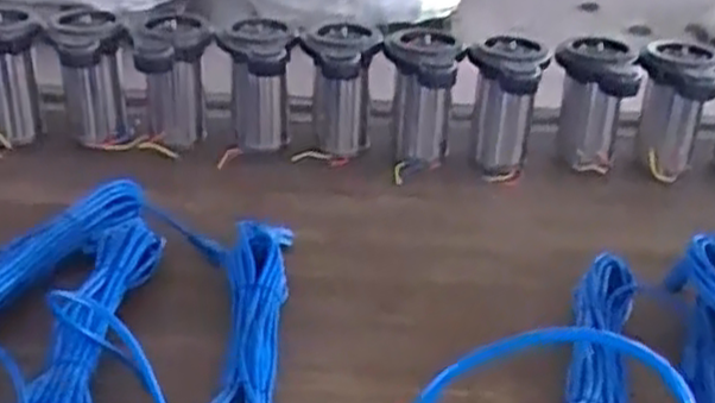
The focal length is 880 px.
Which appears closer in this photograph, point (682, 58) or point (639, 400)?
point (639, 400)

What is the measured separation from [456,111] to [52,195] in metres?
0.604

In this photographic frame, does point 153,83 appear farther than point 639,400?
Yes

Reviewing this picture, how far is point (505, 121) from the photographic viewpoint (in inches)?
49.43

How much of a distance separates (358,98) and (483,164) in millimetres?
211

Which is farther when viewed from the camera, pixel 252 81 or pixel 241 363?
pixel 252 81

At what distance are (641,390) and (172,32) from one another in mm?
767

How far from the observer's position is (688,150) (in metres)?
1.332

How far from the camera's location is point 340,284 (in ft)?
3.393

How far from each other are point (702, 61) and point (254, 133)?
661 millimetres

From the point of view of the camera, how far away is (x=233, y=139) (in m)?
1.305

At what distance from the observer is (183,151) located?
1283 millimetres

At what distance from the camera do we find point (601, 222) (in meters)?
1.193

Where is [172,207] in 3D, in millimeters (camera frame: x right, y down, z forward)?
(-247, 8, 1181)

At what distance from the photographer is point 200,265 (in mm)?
1081

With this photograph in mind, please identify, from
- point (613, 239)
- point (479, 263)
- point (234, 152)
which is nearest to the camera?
point (479, 263)

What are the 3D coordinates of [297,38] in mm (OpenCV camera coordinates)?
(-83, -226, 1232)

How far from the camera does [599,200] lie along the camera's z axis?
4.124 ft

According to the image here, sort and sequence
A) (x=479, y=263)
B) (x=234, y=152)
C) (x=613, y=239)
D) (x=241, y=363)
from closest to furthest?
(x=241, y=363) → (x=479, y=263) → (x=613, y=239) → (x=234, y=152)

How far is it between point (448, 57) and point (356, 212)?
25.7cm

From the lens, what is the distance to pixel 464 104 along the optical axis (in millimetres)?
1322

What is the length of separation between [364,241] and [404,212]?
96 millimetres

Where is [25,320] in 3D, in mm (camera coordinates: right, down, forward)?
(-374, 134, 995)
